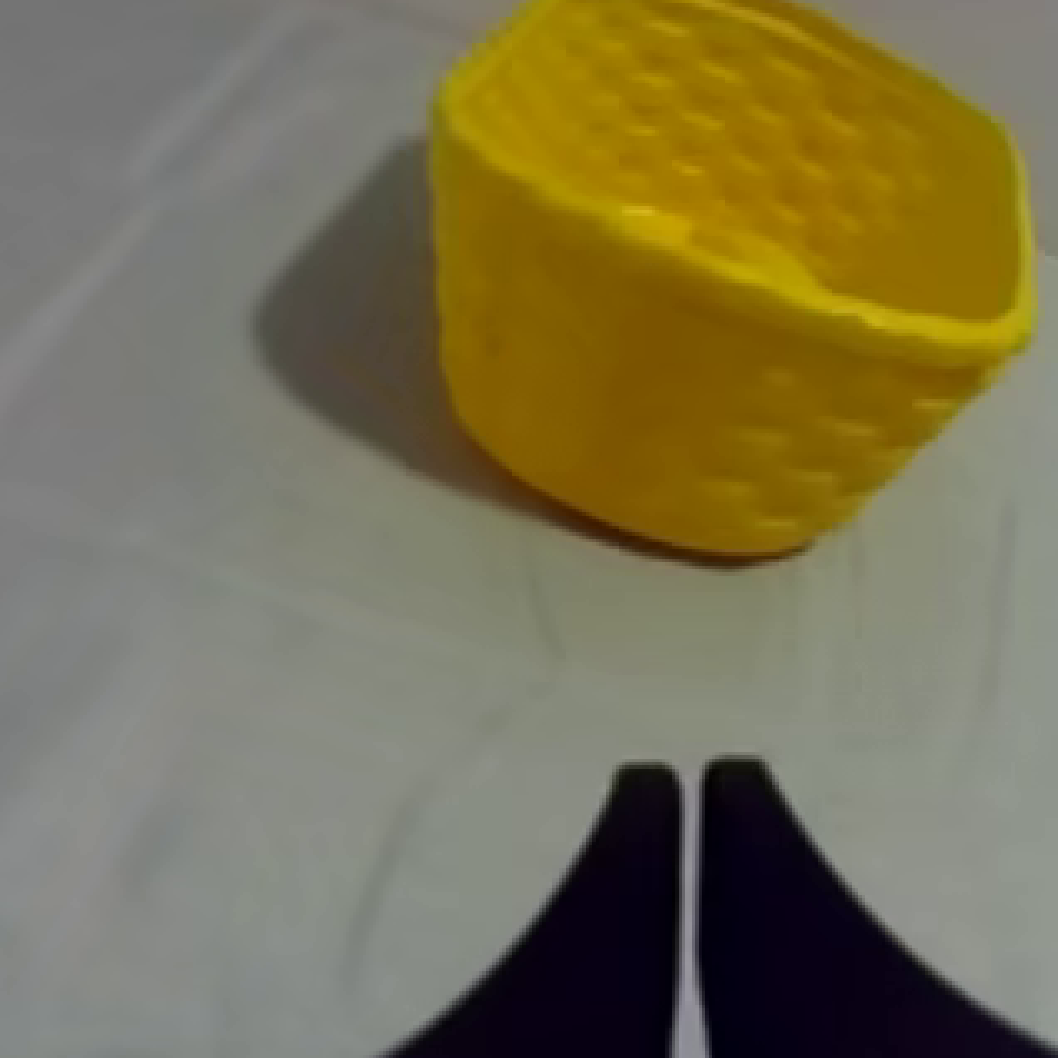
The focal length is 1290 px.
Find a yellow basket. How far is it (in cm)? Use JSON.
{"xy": [730, 207], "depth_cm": 55.5}
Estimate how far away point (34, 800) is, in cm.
28.5
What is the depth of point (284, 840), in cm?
30.2
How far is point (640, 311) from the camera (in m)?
0.343
